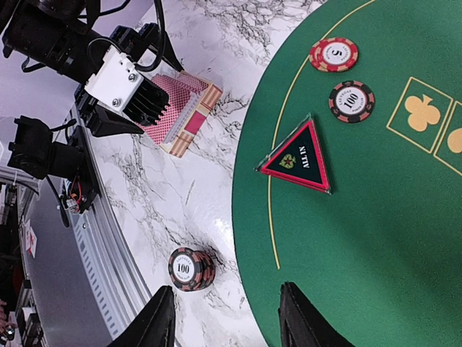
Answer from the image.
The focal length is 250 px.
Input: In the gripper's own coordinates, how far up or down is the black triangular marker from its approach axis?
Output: 0.012 meters up
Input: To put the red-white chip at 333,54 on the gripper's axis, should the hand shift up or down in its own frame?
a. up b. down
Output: a
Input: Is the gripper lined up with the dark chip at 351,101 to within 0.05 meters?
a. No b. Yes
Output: a
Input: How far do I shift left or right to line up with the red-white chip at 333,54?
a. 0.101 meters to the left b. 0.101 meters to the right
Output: b
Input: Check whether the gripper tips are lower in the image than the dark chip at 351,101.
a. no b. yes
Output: b
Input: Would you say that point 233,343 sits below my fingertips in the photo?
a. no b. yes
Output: b
